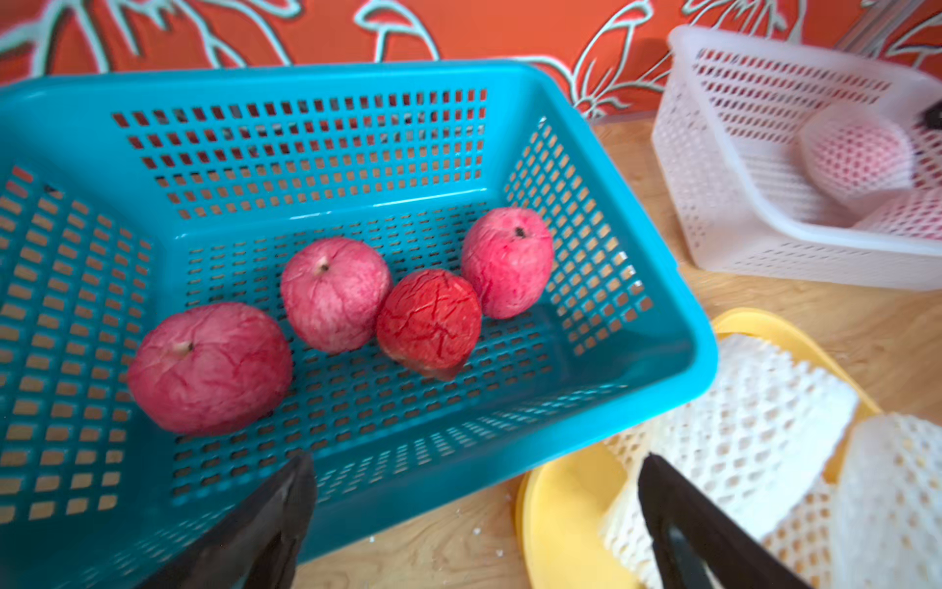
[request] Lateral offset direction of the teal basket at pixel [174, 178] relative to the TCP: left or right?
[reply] left
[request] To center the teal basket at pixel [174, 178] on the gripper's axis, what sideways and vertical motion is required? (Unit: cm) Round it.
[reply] left by 22, up by 4
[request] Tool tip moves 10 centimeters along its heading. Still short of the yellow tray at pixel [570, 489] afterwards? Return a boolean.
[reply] False
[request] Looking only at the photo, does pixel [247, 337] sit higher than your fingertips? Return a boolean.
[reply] True
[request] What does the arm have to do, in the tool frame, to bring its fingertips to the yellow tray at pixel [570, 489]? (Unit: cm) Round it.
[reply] right by 6, down by 13, forward by 8
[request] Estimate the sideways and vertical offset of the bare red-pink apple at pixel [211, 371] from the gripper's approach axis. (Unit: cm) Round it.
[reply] left by 13, down by 2
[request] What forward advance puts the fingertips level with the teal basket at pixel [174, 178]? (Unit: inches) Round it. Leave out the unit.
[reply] 7
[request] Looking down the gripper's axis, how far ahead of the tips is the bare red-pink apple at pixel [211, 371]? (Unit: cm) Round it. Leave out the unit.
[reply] 7
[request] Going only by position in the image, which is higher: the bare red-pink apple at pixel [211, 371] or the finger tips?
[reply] The bare red-pink apple at pixel [211, 371]
